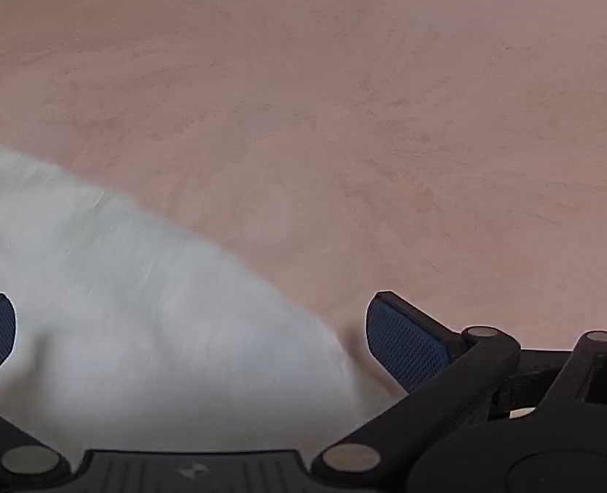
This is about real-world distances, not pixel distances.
Work out how far the spot at (600, 306) is from the spot at (340, 129).
~5.0 inches
Depth reading at the spot at (290, 241)?
~7.4 inches
need distance the spot at (454, 216) to the spot at (453, 403)
~4.8 inches
I want to know how far the spot at (545, 126) is from the spot at (313, 66).
~4.5 inches
How much more depth does the spot at (340, 129) have than the spot at (454, 216)?
~1.3 inches
I'd like the distance from the camera to the spot at (453, 403).
~3.0 inches
The spot at (600, 306) and the spot at (545, 126): how much farther off is the second one?
~2.2 inches
